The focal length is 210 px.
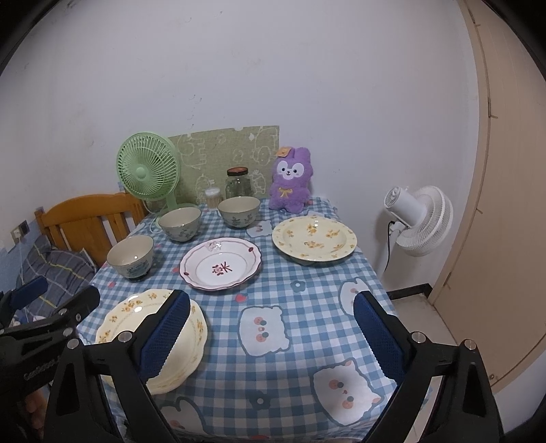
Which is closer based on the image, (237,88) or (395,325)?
(395,325)

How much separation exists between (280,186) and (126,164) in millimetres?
476

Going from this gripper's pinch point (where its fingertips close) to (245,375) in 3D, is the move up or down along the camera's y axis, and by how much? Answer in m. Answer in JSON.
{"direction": "down", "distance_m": 0.160}

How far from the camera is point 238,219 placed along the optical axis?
55.4 centimetres

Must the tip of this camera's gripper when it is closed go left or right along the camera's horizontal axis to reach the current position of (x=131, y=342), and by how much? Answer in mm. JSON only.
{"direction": "left", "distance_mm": 56}

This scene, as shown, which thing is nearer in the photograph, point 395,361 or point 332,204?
point 395,361

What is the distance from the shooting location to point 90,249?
82.1cm

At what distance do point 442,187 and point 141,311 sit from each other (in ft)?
4.070

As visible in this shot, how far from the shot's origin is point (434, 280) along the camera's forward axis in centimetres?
108.0

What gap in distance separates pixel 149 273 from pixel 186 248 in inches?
4.77

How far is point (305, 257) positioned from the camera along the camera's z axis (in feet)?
1.377

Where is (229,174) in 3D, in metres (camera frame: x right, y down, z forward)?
(-0.134, -0.191, 0.646)

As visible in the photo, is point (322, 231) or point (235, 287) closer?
point (235, 287)

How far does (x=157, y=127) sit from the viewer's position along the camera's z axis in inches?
24.06

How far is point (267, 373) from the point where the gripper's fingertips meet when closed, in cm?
19.6

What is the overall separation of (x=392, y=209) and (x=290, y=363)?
617mm

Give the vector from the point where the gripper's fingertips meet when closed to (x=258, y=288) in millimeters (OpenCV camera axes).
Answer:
(-27, 68, 264)

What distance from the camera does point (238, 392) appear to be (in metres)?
0.220

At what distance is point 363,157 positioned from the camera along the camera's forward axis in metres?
0.711

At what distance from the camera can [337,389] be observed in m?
0.215

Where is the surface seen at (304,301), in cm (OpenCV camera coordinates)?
(5.9, 12.1, 36.2)

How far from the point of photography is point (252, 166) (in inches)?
28.38

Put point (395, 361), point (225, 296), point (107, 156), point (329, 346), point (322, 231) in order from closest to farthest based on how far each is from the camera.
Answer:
1. point (395, 361)
2. point (329, 346)
3. point (225, 296)
4. point (322, 231)
5. point (107, 156)

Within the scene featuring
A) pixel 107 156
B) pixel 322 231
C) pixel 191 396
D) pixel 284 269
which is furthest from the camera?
pixel 107 156

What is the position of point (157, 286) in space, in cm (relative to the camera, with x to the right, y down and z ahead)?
(-24.8, 11.3, 40.0)

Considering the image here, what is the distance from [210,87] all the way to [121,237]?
0.746 meters

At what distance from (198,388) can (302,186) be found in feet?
1.971
